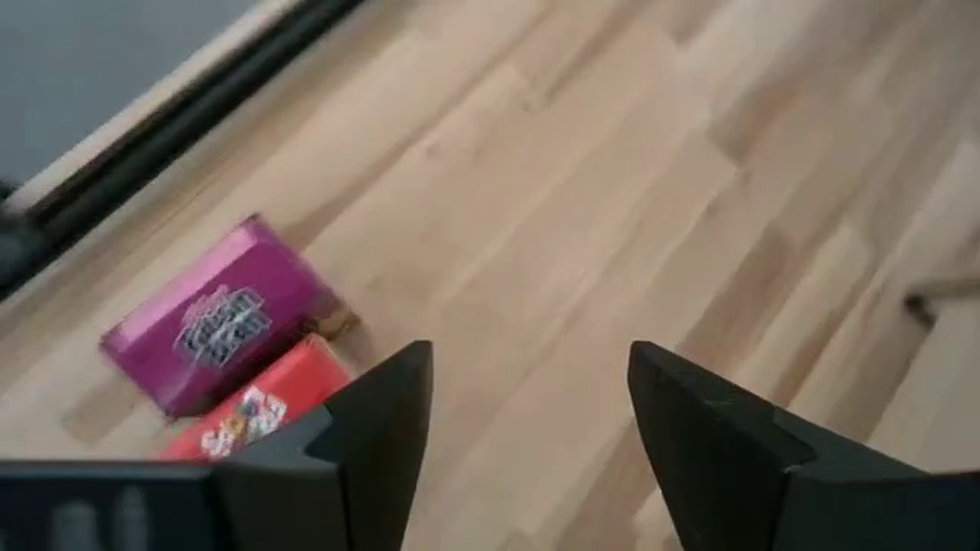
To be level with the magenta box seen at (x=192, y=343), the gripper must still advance 6.0cm.
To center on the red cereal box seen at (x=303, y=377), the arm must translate left.
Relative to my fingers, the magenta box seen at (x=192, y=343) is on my left.
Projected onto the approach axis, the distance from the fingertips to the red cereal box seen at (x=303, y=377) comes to 6.4cm.
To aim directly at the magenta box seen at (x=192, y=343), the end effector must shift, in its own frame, down.
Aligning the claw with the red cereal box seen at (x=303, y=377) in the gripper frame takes 8.1cm to the left and 4.2cm down.
